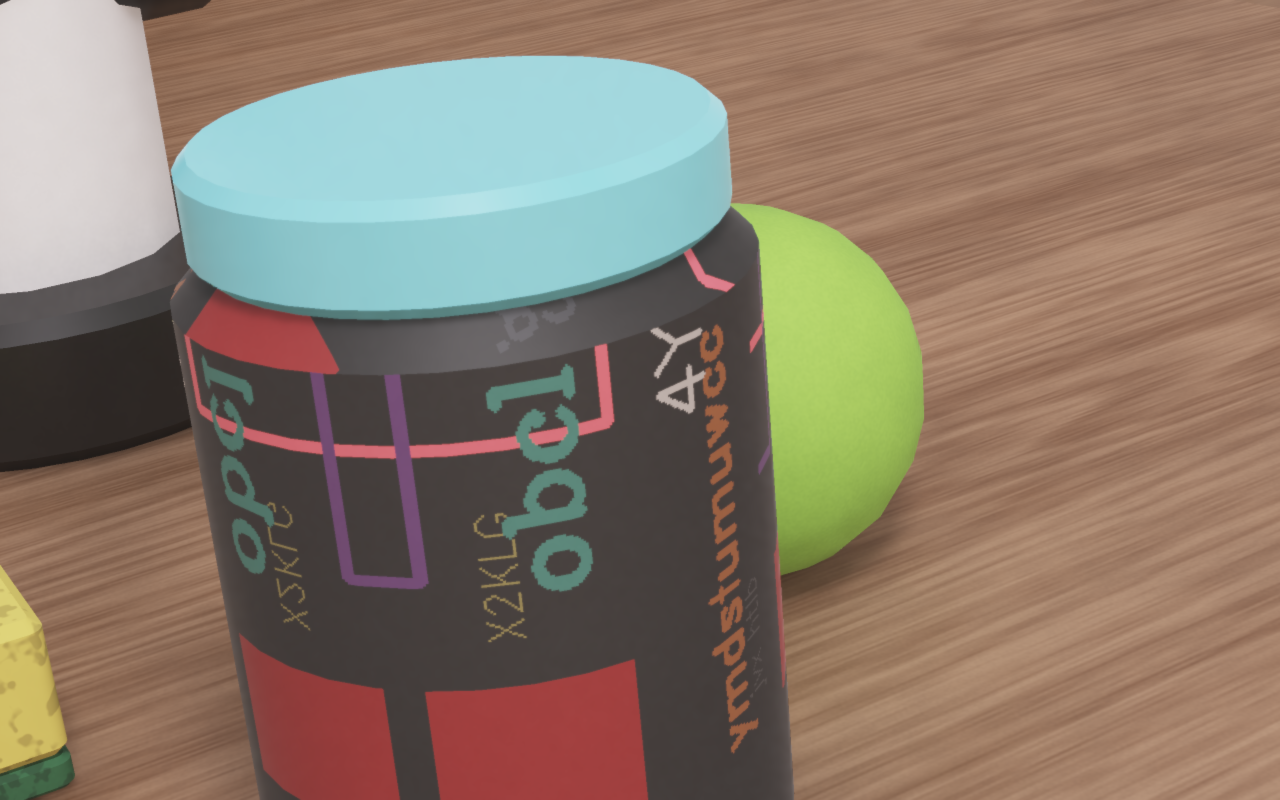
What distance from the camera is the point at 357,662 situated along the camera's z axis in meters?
0.263

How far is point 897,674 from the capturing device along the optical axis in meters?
0.355

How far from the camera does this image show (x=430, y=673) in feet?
0.854

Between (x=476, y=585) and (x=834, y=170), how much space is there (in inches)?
15.62

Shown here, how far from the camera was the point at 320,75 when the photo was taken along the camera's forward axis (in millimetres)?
807

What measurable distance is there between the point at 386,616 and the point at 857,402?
0.125 m

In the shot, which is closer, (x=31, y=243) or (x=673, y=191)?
(x=673, y=191)

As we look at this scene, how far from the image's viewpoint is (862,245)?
565mm

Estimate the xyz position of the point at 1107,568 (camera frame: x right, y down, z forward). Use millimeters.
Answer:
(87, 31, 383)

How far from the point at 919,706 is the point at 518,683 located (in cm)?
10.5

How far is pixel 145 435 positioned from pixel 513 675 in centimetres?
23.5

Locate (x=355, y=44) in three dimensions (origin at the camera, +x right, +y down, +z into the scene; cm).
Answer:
(-11.8, -14.7, 85.4)

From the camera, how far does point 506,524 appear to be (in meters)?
0.252

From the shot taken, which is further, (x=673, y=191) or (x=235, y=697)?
(x=235, y=697)

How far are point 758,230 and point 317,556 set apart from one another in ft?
0.448

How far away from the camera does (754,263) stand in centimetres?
27.1

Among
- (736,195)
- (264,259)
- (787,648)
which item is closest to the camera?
(264,259)

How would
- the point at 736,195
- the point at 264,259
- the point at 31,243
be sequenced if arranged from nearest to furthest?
the point at 264,259 < the point at 31,243 < the point at 736,195

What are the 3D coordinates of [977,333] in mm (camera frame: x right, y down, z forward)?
(82, -16, 498)

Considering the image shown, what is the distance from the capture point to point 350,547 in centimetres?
25.6

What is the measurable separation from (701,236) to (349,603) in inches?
2.53

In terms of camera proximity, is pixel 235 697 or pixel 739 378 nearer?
pixel 739 378

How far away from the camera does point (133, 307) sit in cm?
46.4
